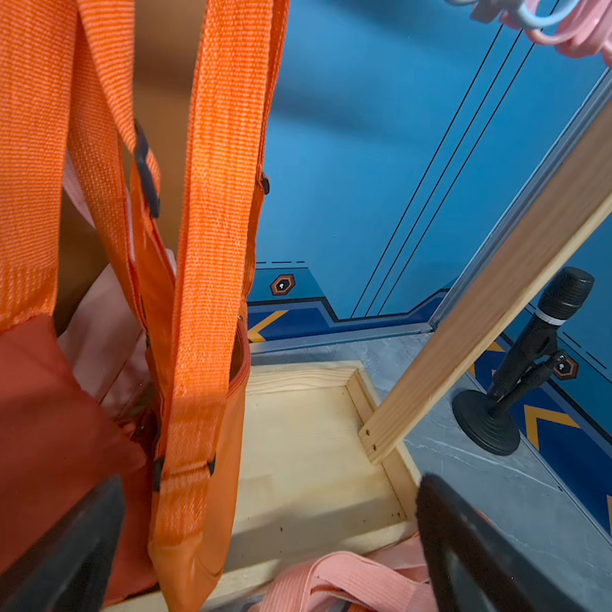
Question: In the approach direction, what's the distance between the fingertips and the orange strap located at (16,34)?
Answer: 2.9 in

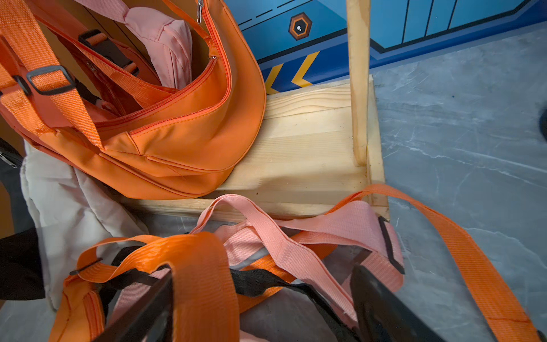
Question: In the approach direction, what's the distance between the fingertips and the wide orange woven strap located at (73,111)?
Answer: 5.4 in

